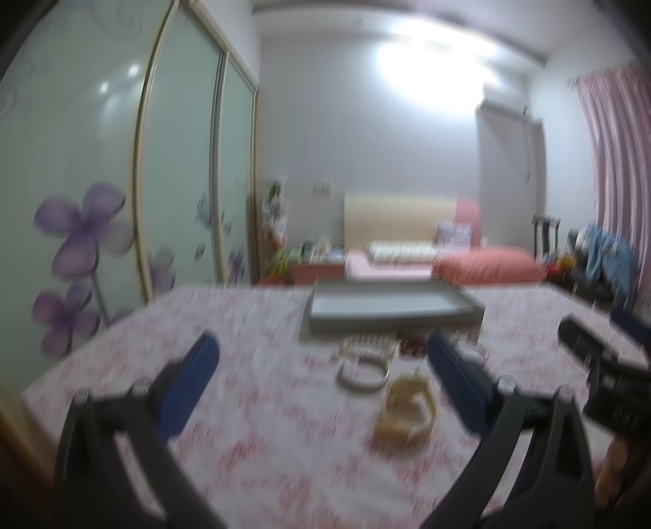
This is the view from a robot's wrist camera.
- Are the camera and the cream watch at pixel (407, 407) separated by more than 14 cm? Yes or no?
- yes
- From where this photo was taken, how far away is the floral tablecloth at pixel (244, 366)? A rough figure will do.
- 31 cm
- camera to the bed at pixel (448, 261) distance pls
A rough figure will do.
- 146 cm
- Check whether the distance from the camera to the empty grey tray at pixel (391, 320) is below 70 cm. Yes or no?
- yes
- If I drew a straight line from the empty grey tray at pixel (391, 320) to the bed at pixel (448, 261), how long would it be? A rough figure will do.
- 127 cm
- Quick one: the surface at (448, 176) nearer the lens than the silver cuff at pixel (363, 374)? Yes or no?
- no
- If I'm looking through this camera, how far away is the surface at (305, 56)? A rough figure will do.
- 204 cm
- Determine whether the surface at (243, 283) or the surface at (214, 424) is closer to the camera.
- the surface at (214, 424)
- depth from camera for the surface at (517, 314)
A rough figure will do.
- 42 cm
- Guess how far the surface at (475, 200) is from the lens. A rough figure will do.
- 231 cm
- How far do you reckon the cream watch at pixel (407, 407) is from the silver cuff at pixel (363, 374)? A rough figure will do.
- 8 cm
